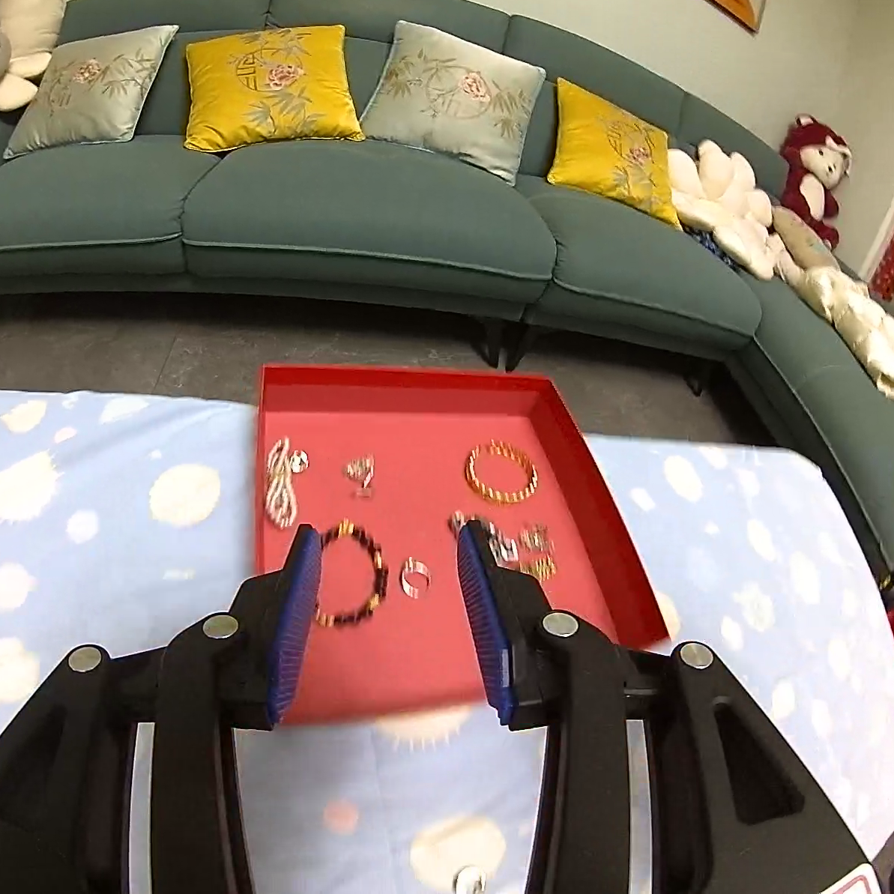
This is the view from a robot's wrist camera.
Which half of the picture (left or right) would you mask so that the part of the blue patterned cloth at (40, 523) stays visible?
Right.
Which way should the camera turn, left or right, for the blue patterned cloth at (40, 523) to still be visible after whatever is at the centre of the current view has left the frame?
Left.
